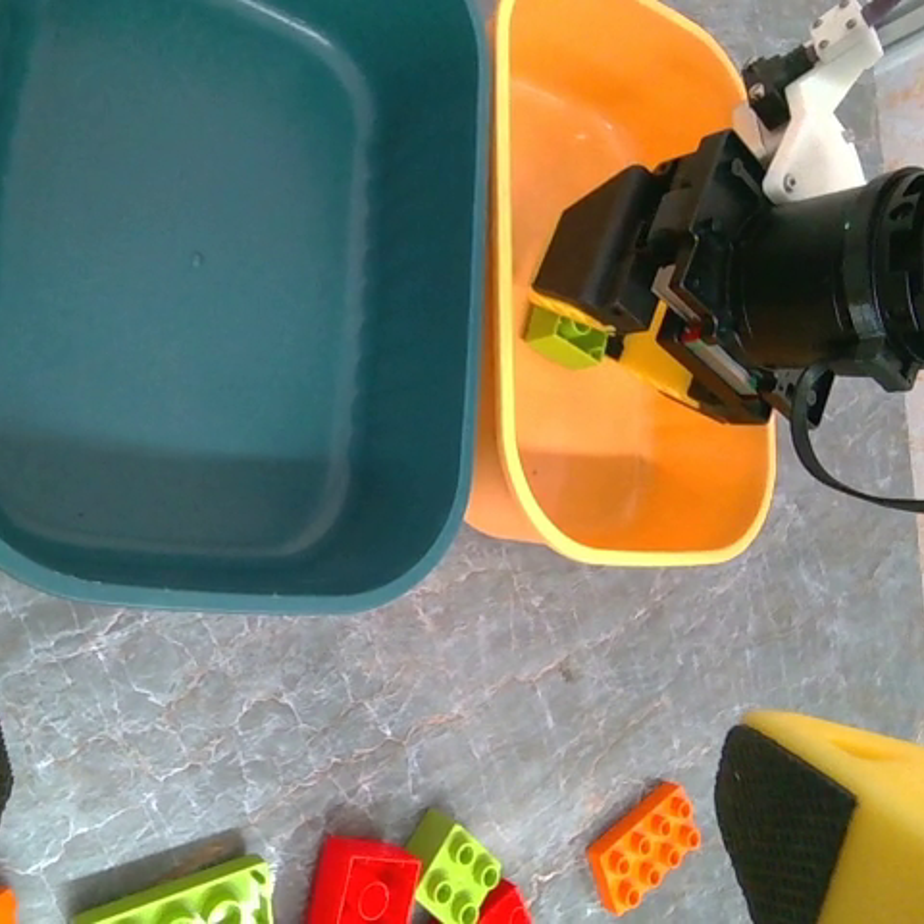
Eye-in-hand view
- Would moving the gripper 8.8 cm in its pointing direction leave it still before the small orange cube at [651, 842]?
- Yes.
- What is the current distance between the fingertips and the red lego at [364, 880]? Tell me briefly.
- roughly 21 cm
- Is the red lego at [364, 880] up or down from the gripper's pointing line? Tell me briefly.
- The gripper should go down.
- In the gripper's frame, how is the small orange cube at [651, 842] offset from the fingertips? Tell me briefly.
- You'd move 14 cm right, 25 cm down and 18 cm forward.
